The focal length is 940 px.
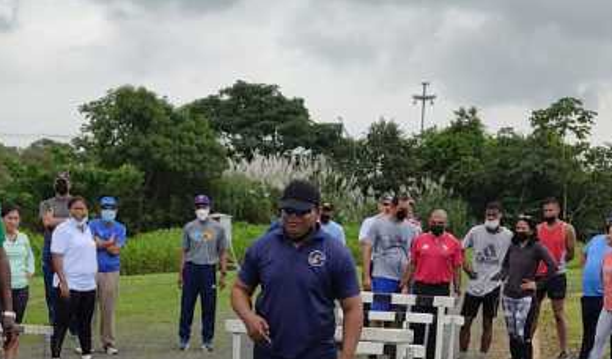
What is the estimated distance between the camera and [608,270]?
9967 millimetres

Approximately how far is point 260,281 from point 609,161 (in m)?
39.1

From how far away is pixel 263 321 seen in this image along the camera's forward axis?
17.4 ft

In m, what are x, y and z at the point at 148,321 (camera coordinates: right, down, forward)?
(-2.51, 2.27, 14.87)

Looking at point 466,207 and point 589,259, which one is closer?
point 589,259

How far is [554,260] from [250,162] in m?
30.0

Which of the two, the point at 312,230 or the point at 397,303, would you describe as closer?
the point at 312,230

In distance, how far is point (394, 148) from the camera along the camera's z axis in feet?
144

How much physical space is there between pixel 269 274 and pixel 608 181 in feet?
124

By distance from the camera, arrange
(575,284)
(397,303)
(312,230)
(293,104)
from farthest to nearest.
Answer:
(293,104) > (575,284) > (397,303) > (312,230)

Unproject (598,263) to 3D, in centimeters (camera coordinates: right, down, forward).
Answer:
(339, 98, 1111)

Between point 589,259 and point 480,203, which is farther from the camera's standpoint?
point 480,203

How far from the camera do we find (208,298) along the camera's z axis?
11940 millimetres

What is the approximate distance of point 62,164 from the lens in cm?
3676

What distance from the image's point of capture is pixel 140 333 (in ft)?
44.5

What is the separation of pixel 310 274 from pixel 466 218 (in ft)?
102

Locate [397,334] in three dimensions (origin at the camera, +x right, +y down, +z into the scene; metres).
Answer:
(0.63, 1.07, 6.49)

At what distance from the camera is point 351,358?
5291mm

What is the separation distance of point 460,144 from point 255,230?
1882cm

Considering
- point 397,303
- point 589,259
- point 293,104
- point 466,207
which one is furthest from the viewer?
point 293,104

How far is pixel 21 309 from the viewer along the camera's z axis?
10138 millimetres

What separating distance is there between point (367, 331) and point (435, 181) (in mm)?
37548

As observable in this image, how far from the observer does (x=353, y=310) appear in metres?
5.34
